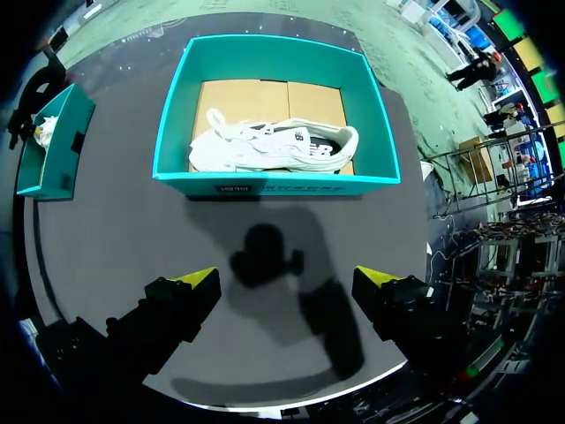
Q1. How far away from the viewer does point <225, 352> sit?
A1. Looks like 30.2 centimeters.

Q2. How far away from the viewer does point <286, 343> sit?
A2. Looks like 33.2 centimeters.

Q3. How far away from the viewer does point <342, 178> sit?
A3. Looks like 24.3 centimeters.

